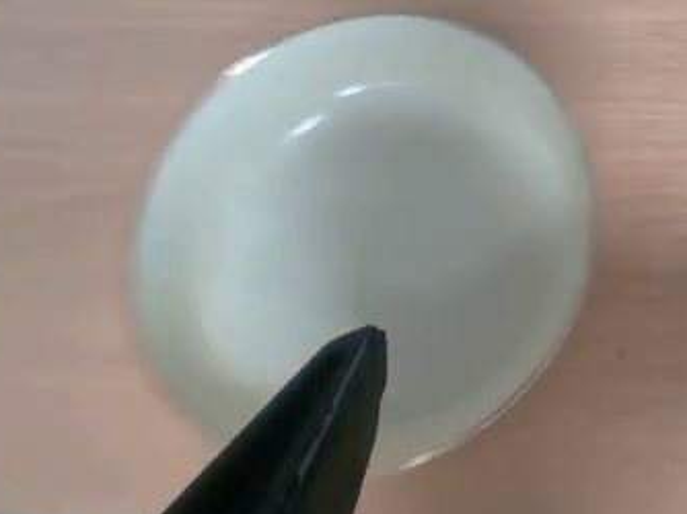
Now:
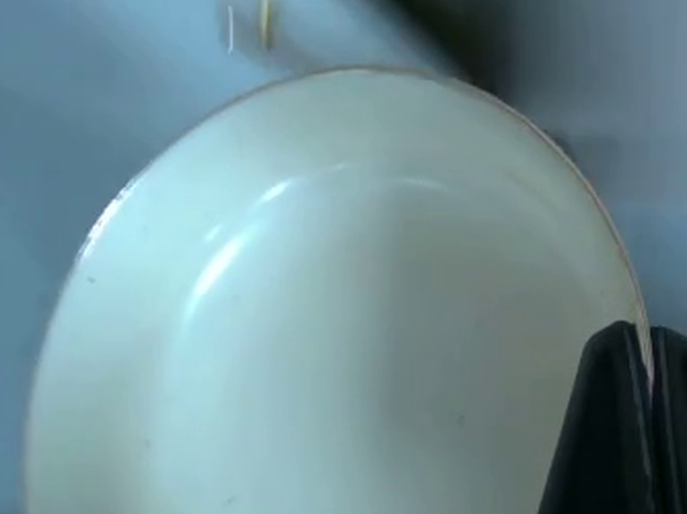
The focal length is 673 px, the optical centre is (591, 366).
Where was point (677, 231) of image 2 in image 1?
hidden
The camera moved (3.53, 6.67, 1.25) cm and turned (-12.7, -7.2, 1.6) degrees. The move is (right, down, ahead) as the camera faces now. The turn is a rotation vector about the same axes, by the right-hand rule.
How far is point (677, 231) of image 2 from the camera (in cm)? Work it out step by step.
Same point in image 1: hidden, so can't triangulate
Depth ≈ 98.6 cm
